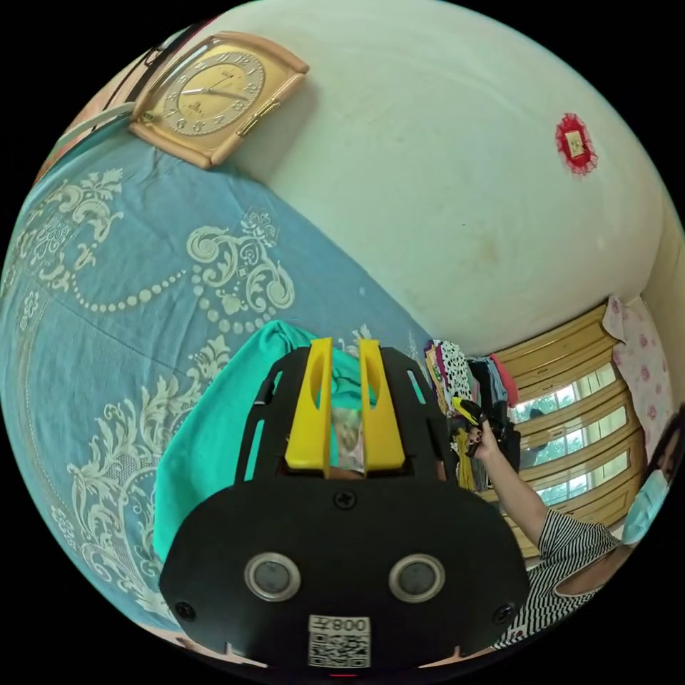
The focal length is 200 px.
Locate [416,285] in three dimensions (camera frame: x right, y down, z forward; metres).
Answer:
(0.473, -0.425, 1.258)

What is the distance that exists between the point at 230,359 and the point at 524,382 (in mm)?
2744

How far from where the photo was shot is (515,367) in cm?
190.2

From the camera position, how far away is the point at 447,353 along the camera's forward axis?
1368 mm

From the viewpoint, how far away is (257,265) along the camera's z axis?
54.9cm

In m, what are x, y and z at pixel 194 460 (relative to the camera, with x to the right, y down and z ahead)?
(-0.270, 0.198, 0.264)

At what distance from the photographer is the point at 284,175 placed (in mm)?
643

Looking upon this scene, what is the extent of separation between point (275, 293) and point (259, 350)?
221 mm

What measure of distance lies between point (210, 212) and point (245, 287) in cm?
29.4

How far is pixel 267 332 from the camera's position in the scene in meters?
0.477

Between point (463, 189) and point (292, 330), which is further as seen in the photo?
point (463, 189)

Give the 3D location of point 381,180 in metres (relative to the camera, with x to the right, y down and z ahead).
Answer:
(0.155, -0.731, 0.683)

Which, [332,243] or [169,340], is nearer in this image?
[169,340]

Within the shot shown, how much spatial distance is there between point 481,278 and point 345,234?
99.4 cm

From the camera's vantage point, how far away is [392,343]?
1.075 m

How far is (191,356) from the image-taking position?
343 mm

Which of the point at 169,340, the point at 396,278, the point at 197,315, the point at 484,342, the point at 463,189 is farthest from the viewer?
the point at 484,342

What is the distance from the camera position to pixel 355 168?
2.089ft

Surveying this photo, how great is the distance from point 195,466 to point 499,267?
1.730 meters

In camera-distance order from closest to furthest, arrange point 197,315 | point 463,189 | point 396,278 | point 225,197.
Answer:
point 197,315 → point 225,197 → point 463,189 → point 396,278

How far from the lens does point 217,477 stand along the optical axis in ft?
0.921

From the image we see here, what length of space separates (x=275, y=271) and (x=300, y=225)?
0.350m

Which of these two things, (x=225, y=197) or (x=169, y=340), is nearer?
(x=169, y=340)
